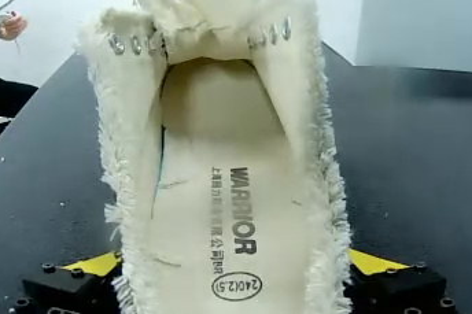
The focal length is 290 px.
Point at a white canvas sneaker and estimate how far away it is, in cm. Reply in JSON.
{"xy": [216, 132], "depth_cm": 15.6}
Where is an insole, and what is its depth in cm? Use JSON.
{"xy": [228, 235], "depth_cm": 11.1}
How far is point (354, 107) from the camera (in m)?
0.233
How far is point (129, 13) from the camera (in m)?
0.121
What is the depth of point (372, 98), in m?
0.246
